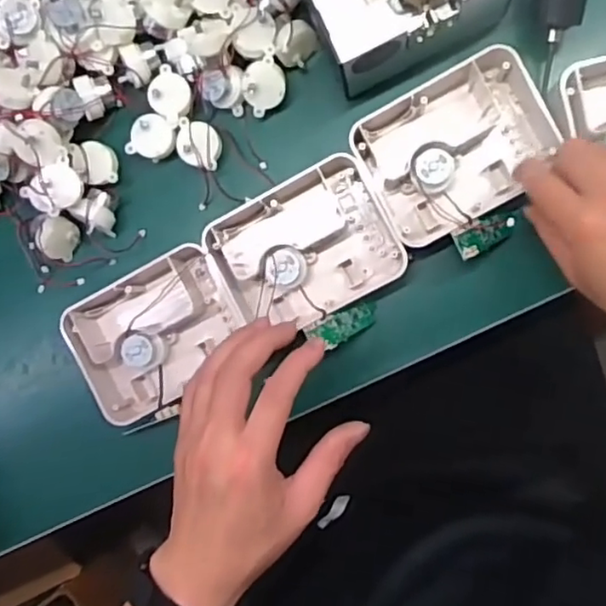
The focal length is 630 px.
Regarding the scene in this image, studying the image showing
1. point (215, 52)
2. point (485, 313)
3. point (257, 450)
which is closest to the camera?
point (257, 450)

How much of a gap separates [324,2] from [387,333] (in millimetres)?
238

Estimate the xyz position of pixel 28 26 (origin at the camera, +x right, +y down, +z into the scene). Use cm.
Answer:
(-20.2, -20.4, 46.5)

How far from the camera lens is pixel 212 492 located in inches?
13.84

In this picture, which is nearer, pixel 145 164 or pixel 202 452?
pixel 202 452

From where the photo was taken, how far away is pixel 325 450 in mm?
373

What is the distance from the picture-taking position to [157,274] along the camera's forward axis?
48.4cm

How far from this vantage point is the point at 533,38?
0.439 metres

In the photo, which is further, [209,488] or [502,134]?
[502,134]

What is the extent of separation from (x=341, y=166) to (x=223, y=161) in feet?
0.315

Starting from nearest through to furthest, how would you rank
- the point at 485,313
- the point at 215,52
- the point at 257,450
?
the point at 257,450
the point at 215,52
the point at 485,313

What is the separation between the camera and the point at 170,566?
0.372m

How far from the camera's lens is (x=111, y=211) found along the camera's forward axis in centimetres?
49.4

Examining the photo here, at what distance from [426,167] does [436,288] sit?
0.098 m

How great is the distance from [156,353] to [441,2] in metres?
0.315

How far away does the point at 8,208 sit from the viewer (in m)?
0.511

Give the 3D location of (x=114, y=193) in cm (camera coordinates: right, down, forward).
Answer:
(-14.9, -8.6, 49.6)

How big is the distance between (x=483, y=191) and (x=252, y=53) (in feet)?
0.653

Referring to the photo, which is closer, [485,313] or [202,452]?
[202,452]

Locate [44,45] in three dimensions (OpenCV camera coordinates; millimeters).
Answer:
(-187, -186, 457)

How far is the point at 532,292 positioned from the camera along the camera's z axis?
19.02 inches

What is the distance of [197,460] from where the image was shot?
357 mm

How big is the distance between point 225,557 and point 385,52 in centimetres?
33.0
